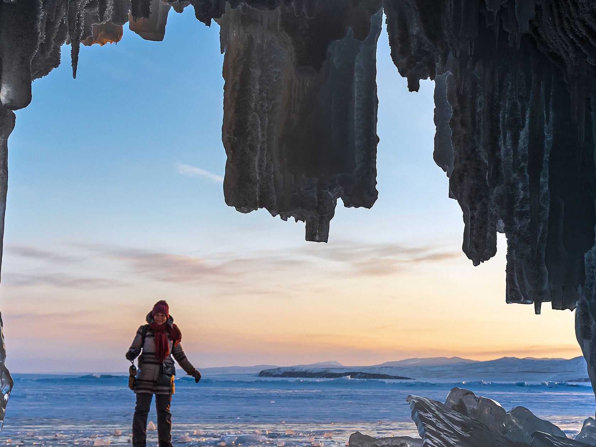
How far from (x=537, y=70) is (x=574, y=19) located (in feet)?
1.61

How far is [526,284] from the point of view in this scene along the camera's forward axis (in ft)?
14.9

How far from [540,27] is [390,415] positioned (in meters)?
15.9

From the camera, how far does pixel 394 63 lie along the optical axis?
4935 millimetres

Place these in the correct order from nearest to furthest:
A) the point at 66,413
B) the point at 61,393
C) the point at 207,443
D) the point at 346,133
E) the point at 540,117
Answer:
the point at 540,117, the point at 346,133, the point at 207,443, the point at 66,413, the point at 61,393

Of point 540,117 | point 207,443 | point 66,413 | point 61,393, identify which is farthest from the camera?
point 61,393

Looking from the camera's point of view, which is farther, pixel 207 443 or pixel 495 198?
pixel 207 443

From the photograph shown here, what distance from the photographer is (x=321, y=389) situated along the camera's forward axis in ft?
124

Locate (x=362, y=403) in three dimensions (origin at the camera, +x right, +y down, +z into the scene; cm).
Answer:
(208, 581, 2483)

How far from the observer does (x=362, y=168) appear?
6003mm

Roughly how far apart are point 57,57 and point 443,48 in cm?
232

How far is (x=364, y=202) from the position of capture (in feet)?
19.7

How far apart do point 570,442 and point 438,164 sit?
2257 millimetres

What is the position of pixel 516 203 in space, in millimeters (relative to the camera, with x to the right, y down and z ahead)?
(1309, -125, 4592)

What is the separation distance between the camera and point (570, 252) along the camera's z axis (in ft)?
14.5

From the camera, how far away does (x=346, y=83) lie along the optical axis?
6.00m

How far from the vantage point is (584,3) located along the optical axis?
3.73m

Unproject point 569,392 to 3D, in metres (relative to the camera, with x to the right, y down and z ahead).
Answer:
(15.16, 9.38, 41.53)

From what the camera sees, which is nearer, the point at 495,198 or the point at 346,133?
the point at 495,198

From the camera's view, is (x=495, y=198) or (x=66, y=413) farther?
(x=66, y=413)

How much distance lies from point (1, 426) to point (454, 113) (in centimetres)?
1150

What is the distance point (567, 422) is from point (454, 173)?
13586 mm

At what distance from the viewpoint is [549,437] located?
5.28 m
